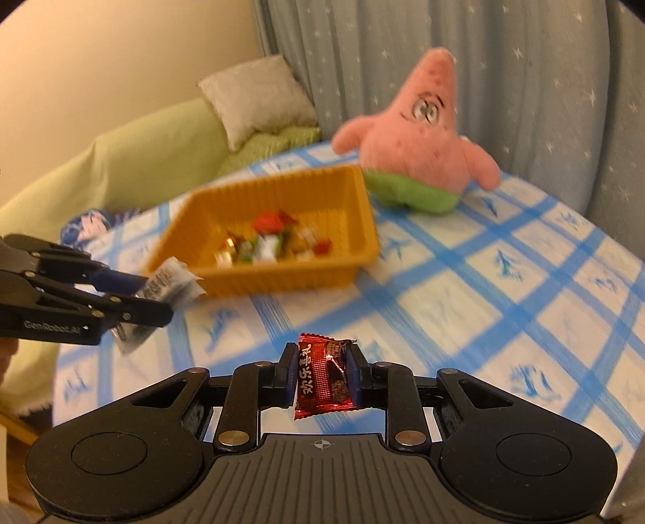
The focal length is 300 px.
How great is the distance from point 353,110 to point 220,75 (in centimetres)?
66.4

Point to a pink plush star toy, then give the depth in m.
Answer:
(423, 153), 0.346 m

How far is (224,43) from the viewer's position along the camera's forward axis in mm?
1175

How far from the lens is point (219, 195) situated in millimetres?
449

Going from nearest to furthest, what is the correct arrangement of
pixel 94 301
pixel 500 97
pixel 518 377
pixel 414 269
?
pixel 94 301, pixel 518 377, pixel 414 269, pixel 500 97

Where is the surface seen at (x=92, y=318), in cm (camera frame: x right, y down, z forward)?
(-12.9, 2.2, 13.3)

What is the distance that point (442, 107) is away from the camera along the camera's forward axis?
1.134 ft

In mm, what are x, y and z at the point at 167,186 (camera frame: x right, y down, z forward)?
(-725, -432, 1236)

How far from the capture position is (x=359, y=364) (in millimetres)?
104

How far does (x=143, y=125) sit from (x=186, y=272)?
1329 millimetres

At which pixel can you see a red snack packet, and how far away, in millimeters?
[323, 375], 128 millimeters

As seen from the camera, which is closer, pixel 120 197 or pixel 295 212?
pixel 295 212

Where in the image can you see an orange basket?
(282, 278)

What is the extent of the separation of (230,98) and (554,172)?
1.212 metres

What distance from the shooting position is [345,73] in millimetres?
885

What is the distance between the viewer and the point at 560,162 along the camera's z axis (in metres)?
0.393

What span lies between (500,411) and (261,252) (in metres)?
0.339

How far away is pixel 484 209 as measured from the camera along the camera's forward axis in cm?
42.9

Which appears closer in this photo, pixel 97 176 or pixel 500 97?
pixel 500 97

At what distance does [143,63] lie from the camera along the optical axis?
40.29 inches
